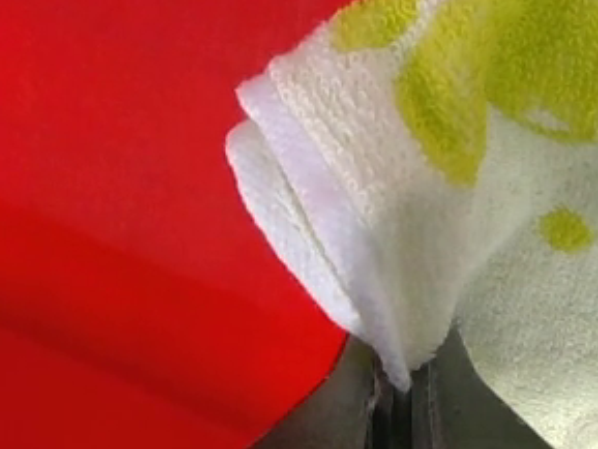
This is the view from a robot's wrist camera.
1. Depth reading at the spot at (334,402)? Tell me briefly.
Maybe 9.8 cm.
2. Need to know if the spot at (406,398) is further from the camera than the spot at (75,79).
No
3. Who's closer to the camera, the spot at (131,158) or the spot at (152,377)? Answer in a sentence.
The spot at (131,158) is nearer.
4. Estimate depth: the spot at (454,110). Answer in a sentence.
The depth is 12.1 cm.
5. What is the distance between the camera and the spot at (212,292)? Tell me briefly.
About 25.4 cm.
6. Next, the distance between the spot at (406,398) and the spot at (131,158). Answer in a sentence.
My estimate is 16.1 cm.
